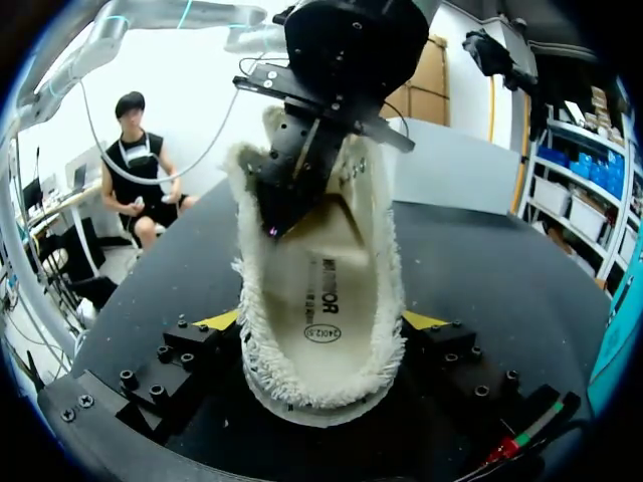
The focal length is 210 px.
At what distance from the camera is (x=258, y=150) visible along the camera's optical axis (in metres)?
0.13

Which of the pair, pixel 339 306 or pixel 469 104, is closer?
pixel 339 306

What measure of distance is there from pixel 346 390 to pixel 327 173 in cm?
12.1

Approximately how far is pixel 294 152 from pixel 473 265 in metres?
0.20

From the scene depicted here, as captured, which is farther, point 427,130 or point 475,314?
point 427,130

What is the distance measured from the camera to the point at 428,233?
24.3 cm

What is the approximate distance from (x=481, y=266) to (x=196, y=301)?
0.27 meters

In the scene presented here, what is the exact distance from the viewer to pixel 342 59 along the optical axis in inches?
3.40

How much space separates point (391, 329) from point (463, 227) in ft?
0.88

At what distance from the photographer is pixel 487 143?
0.903 feet

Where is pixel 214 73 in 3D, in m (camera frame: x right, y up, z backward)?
(-0.796, 1.226, -1.073)

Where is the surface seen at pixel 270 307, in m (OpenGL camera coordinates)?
(-0.028, -0.038, -0.110)

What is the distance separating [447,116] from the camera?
1250 mm

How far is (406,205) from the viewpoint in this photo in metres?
0.33

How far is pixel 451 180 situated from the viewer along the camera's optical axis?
0.32 meters

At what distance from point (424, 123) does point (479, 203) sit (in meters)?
0.20

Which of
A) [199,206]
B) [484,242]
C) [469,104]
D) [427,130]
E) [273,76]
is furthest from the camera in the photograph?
[469,104]

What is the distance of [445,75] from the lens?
1.09 meters

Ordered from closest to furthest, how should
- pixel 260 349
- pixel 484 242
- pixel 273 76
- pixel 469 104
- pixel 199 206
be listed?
1. pixel 260 349
2. pixel 273 76
3. pixel 484 242
4. pixel 199 206
5. pixel 469 104

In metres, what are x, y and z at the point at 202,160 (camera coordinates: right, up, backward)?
(-0.931, 0.614, -1.398)

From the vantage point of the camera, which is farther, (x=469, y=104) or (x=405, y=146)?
(x=469, y=104)

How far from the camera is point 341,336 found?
0.313ft

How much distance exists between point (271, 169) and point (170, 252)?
0.16 m
